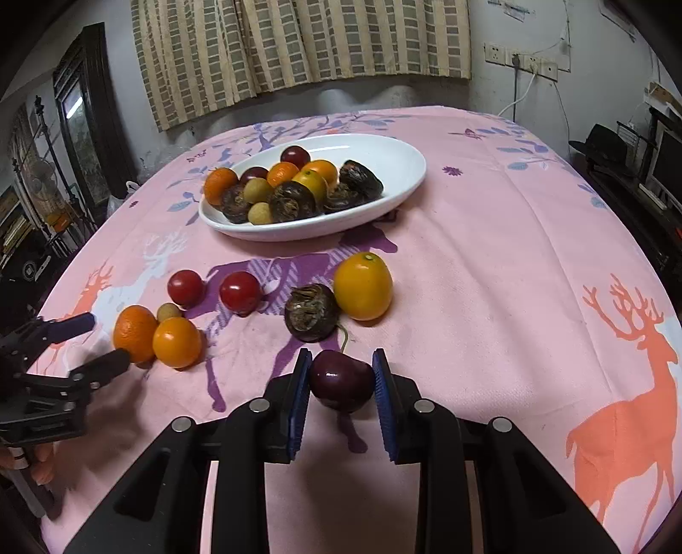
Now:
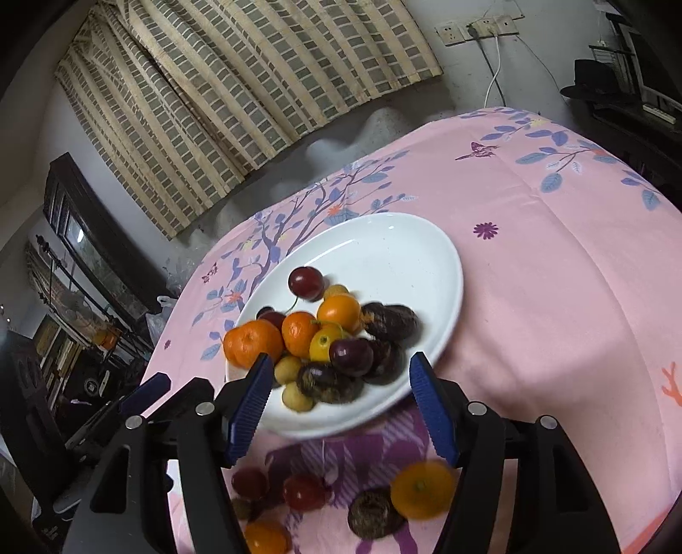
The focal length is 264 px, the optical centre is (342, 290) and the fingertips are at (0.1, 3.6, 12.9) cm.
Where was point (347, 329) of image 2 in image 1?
[325, 178]
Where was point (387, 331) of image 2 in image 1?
[359, 180]
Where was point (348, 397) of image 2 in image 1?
[308, 216]
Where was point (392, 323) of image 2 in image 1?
[365, 176]
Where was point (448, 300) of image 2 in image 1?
[408, 184]
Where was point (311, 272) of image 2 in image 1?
[304, 153]
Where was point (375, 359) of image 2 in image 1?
[342, 197]
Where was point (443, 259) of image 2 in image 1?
[413, 164]
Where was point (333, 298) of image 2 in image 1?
[318, 162]
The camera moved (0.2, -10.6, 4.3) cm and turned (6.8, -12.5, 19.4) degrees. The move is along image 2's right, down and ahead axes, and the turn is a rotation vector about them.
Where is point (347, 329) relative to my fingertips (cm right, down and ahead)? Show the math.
Match in image 1: (325, 178)
Lens distortion: small
With the camera's turn undone = (325, 178) rotated by (-6.8, 12.5, -19.4) degrees = (352, 215)
Parallax in y = 215 - 329 = -114 px
Pixels from centre = 215 - 290 = -75 px
Depth = (focal length * move down - pixels from centre * move ahead) / parallax = (264 * (-10.6) - (-75) * 4.3) / (-114) = (-2798.4 - (-322.5)) / (-114) = -2475.9 / (-114) = 21.7 cm
Right of the camera = (x - centre x) * depth / focal length = (347 - 342) * 21.7 / 264 = 0.4 cm
Down from the camera = (y - centre y) * depth / focal length = (329 - 290) * 21.7 / 264 = 3.2 cm
Offset = (right, down, depth) - fingertips = (0.4, 3.2, 21.7) - (0.1, 3.6, 12.9) = (0.3, -0.4, 8.8) cm
Between the fingers? no
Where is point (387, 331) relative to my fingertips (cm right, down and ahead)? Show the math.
Match in image 1: (359, 180)
Lens distortion: too large to triangulate
Depth by eye: about 17.3 cm
Right of the camera = (x - centre x) * depth / focal length = (387 - 342) * 17.3 / 264 = 2.9 cm
Down from the camera = (y - centre y) * depth / focal length = (331 - 290) * 17.3 / 264 = 2.7 cm
Offset = (right, down, depth) - fingertips = (2.9, 2.7, 17.3) - (0.1, 3.6, 12.9) = (2.8, -0.9, 4.4) cm
Between the fingers? no
